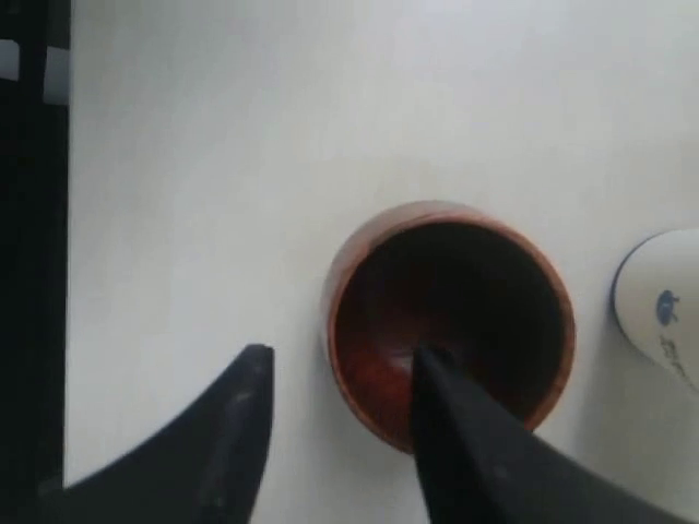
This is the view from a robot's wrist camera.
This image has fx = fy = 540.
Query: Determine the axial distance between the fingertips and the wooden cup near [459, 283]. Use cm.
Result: 8.9 cm
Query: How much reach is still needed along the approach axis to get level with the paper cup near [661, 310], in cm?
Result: 5.4 cm
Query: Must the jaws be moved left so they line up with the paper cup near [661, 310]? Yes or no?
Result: no
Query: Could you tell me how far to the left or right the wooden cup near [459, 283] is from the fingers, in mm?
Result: 45 mm to the right
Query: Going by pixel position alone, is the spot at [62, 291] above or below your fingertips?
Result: above
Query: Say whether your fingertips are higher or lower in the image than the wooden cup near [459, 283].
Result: lower
